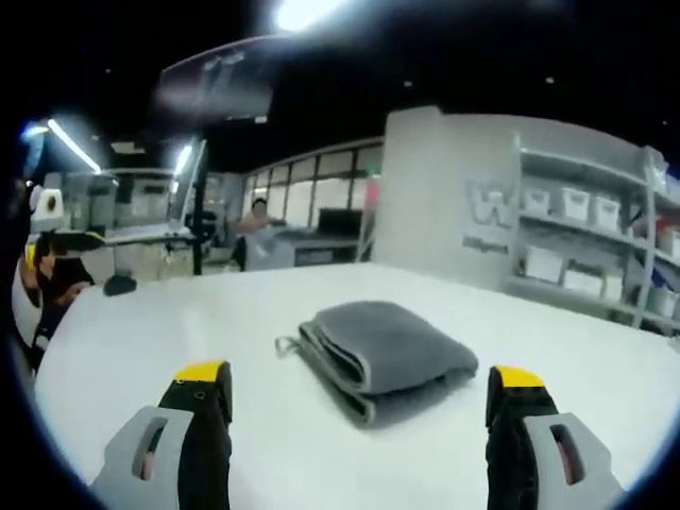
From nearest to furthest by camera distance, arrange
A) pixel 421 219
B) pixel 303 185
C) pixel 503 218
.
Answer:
pixel 503 218 < pixel 421 219 < pixel 303 185

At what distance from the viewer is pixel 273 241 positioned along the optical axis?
7.516 ft

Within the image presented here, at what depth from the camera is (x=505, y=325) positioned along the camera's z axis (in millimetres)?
432

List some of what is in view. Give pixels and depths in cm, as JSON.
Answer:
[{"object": "white table", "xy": [213, 319], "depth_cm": 32.5}, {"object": "grey folded towel", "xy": [383, 356], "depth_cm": 18.9}]

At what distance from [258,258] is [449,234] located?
2.22 meters

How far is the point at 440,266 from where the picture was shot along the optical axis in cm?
251.0

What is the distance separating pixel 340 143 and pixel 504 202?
308.6 centimetres

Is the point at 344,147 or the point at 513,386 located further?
the point at 344,147

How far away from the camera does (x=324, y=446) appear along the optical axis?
0.14m

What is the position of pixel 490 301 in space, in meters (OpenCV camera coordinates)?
(0.445, 0.119, 0.640)

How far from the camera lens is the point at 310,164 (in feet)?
14.71

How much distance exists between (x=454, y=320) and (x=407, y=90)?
9.682 feet

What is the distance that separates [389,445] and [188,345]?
0.902 ft

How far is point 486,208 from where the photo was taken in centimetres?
213.8

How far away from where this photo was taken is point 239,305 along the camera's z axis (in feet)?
1.32

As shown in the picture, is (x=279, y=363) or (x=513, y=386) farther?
(x=279, y=363)

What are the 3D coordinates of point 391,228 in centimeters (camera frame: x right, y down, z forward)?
(45.4, -44.4, 274.2)

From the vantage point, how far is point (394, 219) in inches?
106.61
